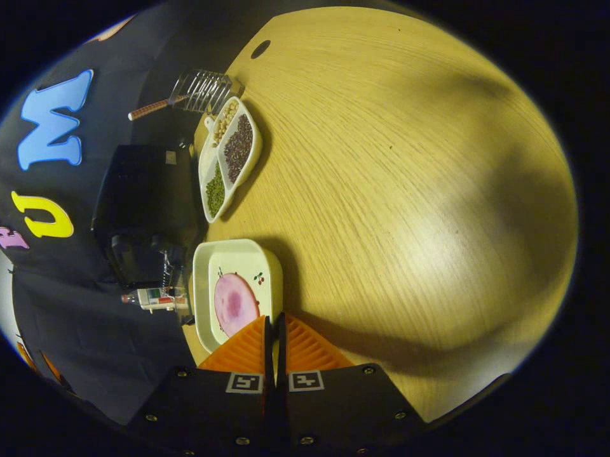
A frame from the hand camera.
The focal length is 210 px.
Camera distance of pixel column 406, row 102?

3.1 inches

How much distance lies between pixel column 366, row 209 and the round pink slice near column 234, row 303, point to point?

6.1 inches

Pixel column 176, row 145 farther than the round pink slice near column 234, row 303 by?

7.1 inches

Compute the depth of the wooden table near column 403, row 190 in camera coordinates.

3.5 inches

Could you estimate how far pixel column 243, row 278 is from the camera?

6.8 inches

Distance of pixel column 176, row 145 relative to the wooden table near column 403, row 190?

18.4 inches

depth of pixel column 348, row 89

4.1 inches

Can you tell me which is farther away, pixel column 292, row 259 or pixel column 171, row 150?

pixel column 171, row 150

